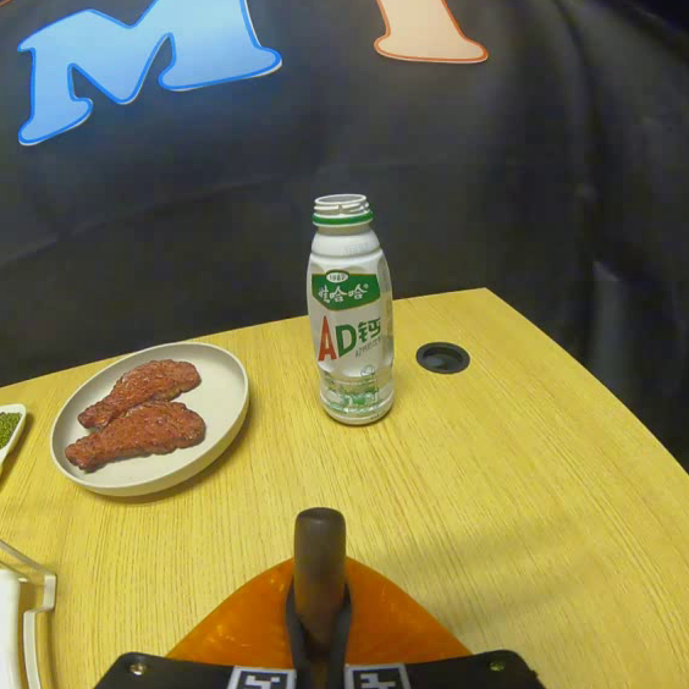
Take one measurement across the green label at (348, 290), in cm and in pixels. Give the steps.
Actual size ≈ 4.2 cm
Endpoints: (312, 290), (379, 290)
Apparent size = 379 - 312 = 67 px
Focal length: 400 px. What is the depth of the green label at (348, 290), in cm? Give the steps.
Distance = focal length × actual size / apparent size = 400 × 4.2 / 67 = 25.1 cm
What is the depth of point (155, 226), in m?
0.41
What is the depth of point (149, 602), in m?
0.21
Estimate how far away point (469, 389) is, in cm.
33.6
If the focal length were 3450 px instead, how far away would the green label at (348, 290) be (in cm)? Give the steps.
Distance = focal length × actual size / apparent size = 3450 × 4.2 / 67 = 216.3 cm
